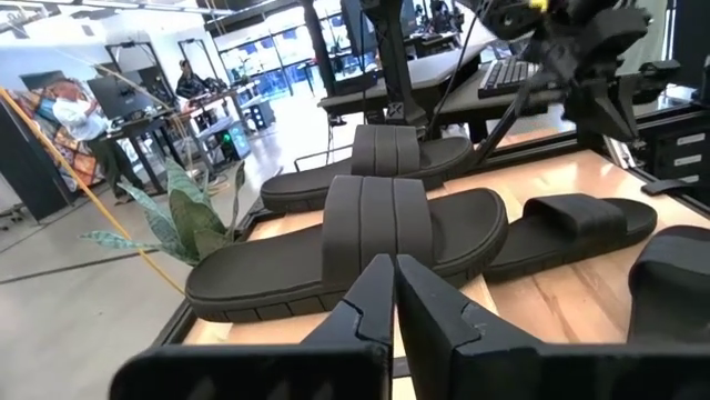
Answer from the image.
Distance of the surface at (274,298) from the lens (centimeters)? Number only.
26.6

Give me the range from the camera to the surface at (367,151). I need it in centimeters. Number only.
40.8

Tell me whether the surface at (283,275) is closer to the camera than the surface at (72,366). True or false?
True.

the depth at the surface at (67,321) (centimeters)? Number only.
235.6

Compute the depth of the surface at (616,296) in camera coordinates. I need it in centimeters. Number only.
39.1

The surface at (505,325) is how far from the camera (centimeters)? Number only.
6.5

